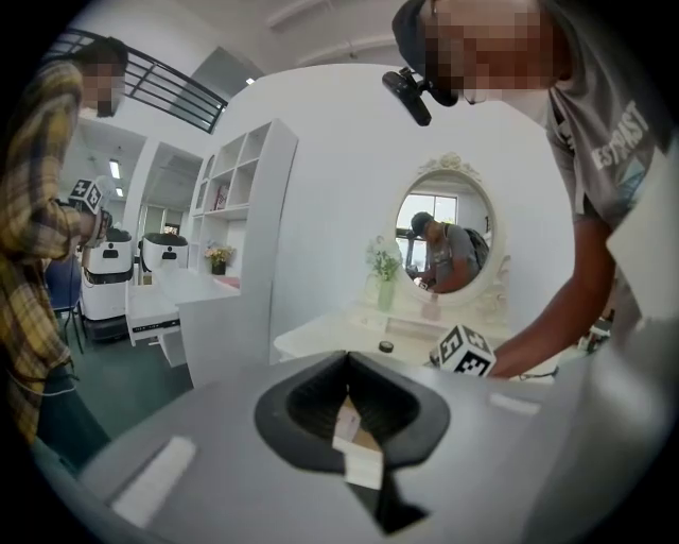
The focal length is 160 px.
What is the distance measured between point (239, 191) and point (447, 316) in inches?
57.29

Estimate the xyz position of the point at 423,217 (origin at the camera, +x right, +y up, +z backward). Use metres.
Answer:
(0.393, 0.267, -0.708)

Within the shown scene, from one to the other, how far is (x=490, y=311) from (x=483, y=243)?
0.308 m

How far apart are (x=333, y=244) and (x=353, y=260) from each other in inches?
5.84

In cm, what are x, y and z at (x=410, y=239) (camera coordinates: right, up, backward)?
(32.7, 15.9, -74.0)

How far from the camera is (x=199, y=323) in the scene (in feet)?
2.005

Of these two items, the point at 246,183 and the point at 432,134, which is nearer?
the point at 432,134

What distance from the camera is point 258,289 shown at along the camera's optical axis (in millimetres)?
946

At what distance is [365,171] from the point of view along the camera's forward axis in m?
0.796

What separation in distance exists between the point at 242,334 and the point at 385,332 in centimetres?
84.4

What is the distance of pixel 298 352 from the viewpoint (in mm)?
427

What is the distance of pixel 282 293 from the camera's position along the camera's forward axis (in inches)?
40.30

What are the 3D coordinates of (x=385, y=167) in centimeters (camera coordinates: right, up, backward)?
(22.8, 56.0, -75.3)

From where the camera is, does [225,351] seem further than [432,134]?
Yes

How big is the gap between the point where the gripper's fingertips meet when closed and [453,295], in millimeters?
694

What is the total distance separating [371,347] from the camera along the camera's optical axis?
505 millimetres

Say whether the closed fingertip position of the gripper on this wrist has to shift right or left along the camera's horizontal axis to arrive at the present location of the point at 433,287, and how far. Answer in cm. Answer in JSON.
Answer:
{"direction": "right", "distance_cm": 41.2}

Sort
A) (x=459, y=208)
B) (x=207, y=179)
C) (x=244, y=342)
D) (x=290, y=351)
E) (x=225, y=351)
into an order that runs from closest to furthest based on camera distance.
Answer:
1. (x=290, y=351)
2. (x=459, y=208)
3. (x=225, y=351)
4. (x=244, y=342)
5. (x=207, y=179)

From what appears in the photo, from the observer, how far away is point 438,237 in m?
0.686

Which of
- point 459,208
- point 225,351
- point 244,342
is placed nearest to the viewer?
point 459,208

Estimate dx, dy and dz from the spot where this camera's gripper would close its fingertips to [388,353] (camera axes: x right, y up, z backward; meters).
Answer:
(0.142, -0.213, -0.371)

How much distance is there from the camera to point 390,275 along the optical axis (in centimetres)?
62.0

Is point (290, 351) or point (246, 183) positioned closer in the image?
point (290, 351)

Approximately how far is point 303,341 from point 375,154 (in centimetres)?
98.0

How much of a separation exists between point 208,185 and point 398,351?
174.8 cm

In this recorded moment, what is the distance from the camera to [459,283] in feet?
2.080

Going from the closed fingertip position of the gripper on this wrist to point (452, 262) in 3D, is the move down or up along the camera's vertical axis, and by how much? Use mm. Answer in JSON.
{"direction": "up", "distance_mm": 96}
